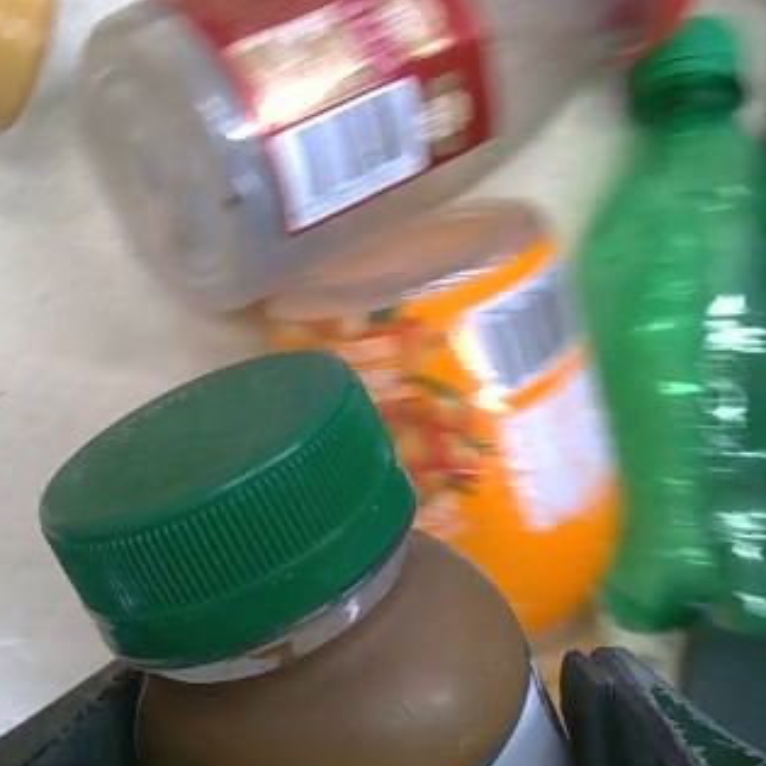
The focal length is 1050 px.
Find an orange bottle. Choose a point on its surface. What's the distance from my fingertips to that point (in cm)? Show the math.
Where the fingertips would meet: at (382, 665), depth ≈ 14.8 cm
Orange bottle: at (438, 305), depth ≈ 19.8 cm
Forward = object depth − fingertip depth = 19.8 − 14.8 = 5.0 cm
Right of the fingertips ≈ 0.8 cm
Down from the fingertips ≈ -6.0 cm
Distance = √(forward² + right² + down²) = √(5.0² + 0.8² + (-6.0)²) = 7.9 cm
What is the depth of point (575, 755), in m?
0.131
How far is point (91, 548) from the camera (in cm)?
10.4
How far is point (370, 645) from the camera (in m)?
0.113
